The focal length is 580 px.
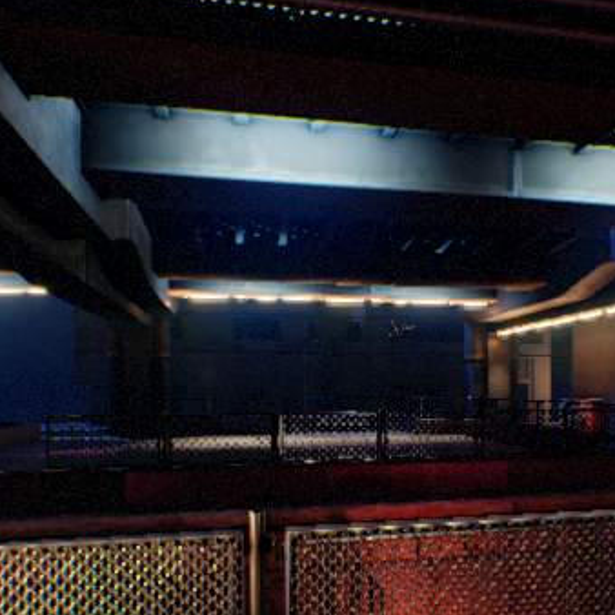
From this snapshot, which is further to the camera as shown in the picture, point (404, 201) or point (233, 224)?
point (233, 224)

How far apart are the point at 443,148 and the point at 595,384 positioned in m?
23.9

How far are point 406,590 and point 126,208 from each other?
14.1 meters

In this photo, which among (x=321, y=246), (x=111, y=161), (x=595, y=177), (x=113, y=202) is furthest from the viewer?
(x=321, y=246)

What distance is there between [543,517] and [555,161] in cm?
1471

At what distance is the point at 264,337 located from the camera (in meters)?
47.1

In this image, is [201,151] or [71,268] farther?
[71,268]

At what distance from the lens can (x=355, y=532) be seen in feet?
8.67

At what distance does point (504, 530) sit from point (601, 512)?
1.75ft

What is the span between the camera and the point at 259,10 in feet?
30.2

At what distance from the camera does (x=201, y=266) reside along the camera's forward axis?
25.3 meters

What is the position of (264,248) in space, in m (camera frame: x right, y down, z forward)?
(-1.70, -2.37, 25.70)

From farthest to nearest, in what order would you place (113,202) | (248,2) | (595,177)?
(113,202), (595,177), (248,2)

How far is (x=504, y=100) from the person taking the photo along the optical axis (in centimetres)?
1028

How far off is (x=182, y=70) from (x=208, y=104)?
43.3 inches

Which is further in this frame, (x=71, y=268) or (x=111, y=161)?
(x=71, y=268)

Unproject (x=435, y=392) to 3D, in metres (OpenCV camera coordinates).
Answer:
(11.39, 7.53, 49.79)

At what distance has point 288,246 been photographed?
25835mm

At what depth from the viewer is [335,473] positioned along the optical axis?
1339 cm

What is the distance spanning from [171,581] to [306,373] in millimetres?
34122

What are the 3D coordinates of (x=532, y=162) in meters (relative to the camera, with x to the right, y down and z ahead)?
(5.94, -3.72, 15.40)

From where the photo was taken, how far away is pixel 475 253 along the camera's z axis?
26.7 m

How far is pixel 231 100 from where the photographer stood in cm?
1068
